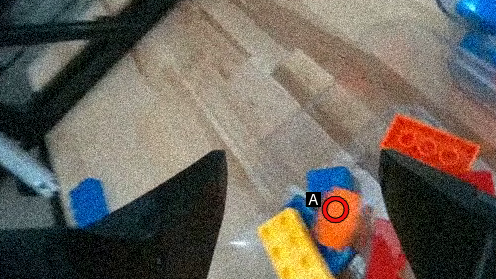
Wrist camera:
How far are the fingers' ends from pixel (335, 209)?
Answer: Around 0.145 metres, I'd say.
